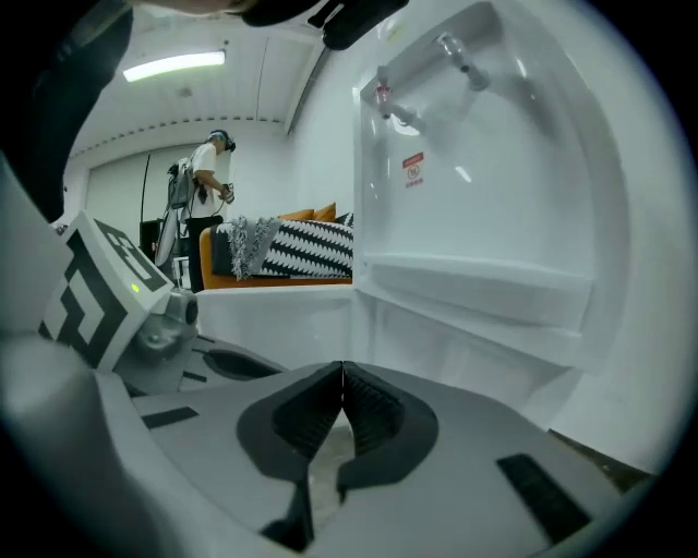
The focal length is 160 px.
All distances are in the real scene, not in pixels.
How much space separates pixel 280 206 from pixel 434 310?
2.958m

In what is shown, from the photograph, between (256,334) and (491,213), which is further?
(256,334)

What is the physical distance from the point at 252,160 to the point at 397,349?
11.100ft

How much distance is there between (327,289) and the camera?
26.5 centimetres

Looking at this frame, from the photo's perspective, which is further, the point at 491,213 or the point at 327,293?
the point at 327,293

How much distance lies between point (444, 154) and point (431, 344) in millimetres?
365

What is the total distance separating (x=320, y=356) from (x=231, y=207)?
3011 millimetres

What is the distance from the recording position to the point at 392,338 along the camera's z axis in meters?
0.290

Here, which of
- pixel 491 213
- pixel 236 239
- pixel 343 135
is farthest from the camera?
pixel 343 135

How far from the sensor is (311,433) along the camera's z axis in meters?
0.069

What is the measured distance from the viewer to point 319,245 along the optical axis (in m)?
0.561

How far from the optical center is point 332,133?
103.7cm

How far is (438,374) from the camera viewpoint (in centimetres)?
34.3

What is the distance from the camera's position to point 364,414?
7.9 cm

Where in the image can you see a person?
(207,165)

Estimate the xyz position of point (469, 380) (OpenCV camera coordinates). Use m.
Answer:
(0.267, 0.217, 0.276)

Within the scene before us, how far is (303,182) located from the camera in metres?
1.734

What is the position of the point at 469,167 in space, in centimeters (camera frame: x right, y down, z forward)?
(12.1, -11.1, 12.1)
